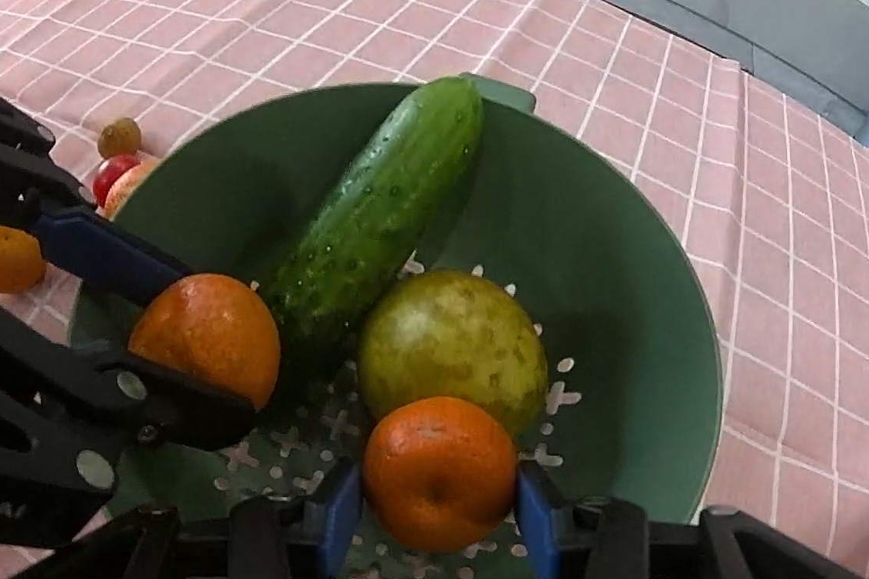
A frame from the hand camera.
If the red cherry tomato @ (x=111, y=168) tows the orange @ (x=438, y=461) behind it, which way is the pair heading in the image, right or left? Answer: left
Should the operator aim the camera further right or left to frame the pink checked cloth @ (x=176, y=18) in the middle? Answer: left
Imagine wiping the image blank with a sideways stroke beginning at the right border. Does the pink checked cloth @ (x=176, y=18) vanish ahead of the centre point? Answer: no
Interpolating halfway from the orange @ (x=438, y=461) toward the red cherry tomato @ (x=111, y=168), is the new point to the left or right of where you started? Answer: left
